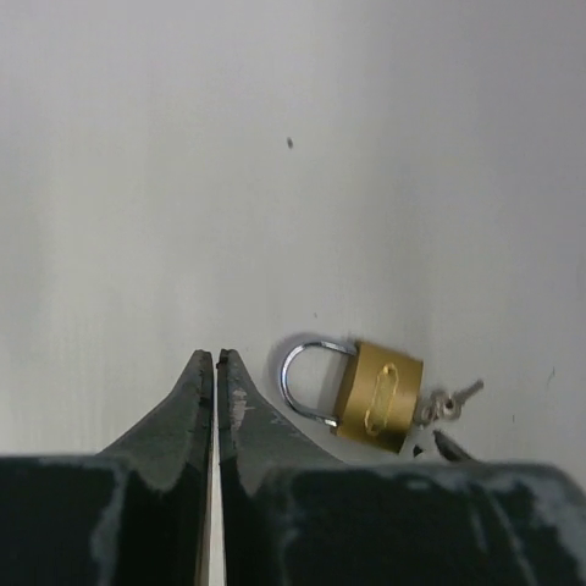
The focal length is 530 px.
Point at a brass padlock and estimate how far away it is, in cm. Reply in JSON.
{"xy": [377, 409], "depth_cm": 35.5}
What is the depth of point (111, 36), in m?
0.342
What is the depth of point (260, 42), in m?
0.366
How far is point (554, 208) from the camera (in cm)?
41.5
